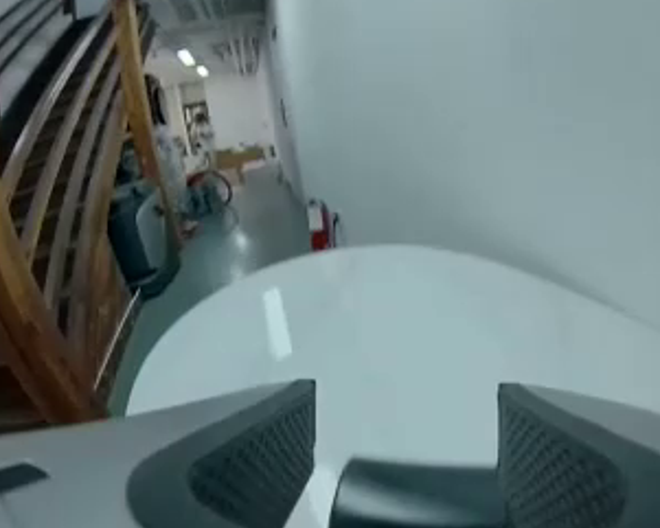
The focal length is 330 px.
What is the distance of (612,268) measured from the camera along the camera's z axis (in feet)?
1.021

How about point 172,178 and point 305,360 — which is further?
point 172,178

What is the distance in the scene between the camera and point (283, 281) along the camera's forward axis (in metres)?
0.559

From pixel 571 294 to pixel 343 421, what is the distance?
32.4cm

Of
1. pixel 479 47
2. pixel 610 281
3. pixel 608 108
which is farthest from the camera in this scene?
pixel 479 47

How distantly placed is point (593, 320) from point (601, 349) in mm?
47

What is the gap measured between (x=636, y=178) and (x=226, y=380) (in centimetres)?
51.3

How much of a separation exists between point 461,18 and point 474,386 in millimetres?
564

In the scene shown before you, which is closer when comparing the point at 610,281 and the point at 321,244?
the point at 610,281

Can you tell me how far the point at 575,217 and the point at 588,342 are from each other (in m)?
0.162

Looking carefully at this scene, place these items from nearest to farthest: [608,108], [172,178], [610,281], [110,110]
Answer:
1. [608,108]
2. [610,281]
3. [110,110]
4. [172,178]

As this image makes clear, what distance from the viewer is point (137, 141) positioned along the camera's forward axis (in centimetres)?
264.6

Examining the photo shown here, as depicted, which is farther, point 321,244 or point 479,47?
point 321,244

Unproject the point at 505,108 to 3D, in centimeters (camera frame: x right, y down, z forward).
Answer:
(25.9, -23.2, 41.3)

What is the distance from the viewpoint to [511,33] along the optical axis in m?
0.346

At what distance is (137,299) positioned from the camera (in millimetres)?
2184

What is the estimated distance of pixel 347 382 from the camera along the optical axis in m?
0.359

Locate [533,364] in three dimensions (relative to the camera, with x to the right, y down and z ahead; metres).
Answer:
(0.209, 0.114, 0.306)

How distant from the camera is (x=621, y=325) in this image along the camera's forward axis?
0.979ft

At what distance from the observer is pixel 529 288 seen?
0.401 m

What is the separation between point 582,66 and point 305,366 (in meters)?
0.479

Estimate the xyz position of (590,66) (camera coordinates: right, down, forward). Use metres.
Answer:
(0.283, -0.214, 0.251)

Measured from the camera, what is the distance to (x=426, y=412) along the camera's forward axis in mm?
304
